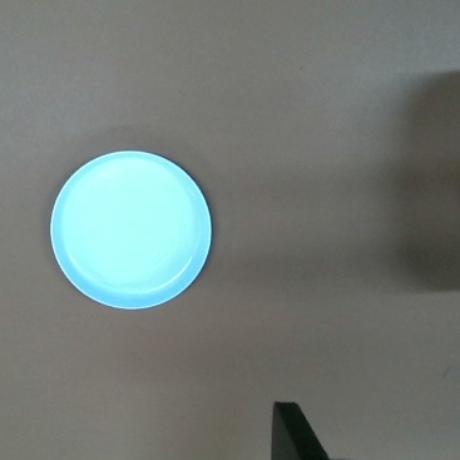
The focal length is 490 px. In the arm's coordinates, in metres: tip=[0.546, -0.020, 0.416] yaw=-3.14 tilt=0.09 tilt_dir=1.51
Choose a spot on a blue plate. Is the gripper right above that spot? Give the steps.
Blue plate: at (132, 218)
Going straight down, the gripper lands at: (152, 236)
Gap right in the picture ~ -0.024 m
Gap up in the picture ~ 0.022 m
Picture right, in the arm's axes = (cos(yaw), sin(yaw)) = (cos(-3.14), sin(-3.14)) = (-1.000, -0.002)
Picture up, in the arm's axes = (-sin(yaw), cos(yaw)) = (0.002, -1.000)
Move = gap right * picture right + gap up * picture up = -0.024 * (-1.000, -0.002) + 0.022 * (0.002, -1.000) = (0.024, -0.022) m
Target = tip + move = (0.546, -0.020) + (0.024, -0.022) = (0.570, -0.042) m
Distance to move = sqrt(0.024**2 + (-0.022)**2) = 0.033 m
Lined up (within 0.02 m)? 0.033 >= 0.02, so no
